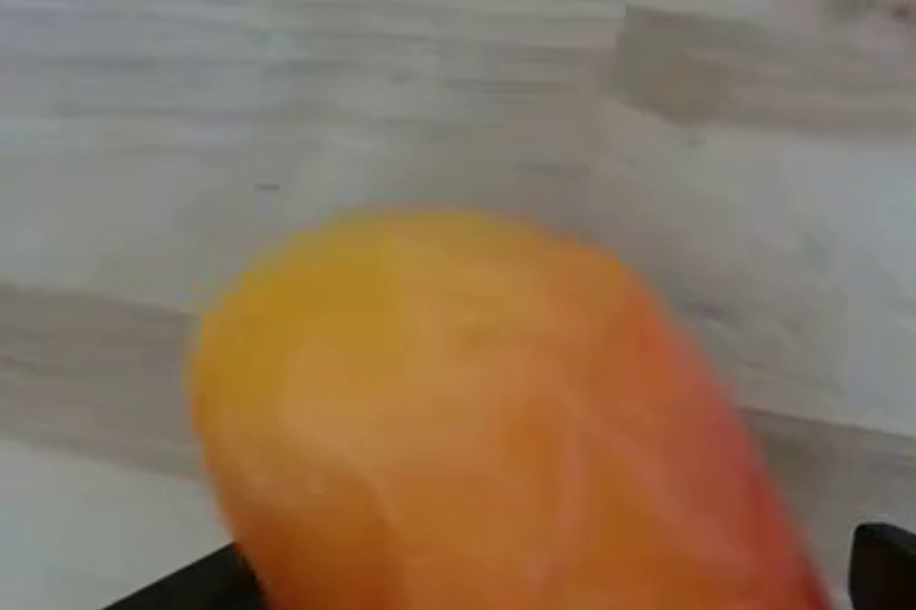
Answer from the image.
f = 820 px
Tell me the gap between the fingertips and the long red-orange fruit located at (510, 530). approx 42 millimetres
